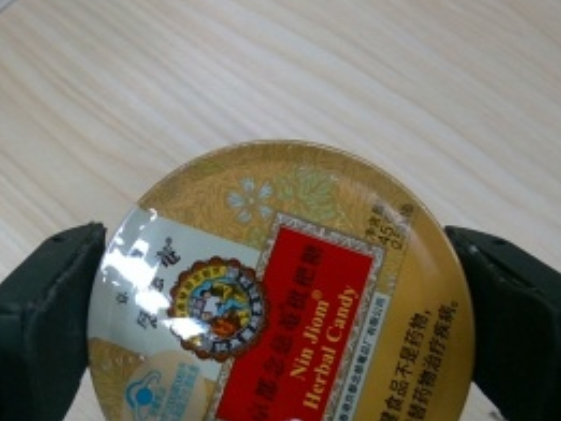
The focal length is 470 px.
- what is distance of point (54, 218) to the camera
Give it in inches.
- 7.1 in.
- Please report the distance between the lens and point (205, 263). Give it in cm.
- 7.3 cm.
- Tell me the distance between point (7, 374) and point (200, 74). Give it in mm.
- 172 mm.
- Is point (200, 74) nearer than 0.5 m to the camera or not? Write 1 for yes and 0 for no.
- 1
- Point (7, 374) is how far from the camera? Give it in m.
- 0.058 m.
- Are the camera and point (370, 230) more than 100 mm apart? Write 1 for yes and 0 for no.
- 0
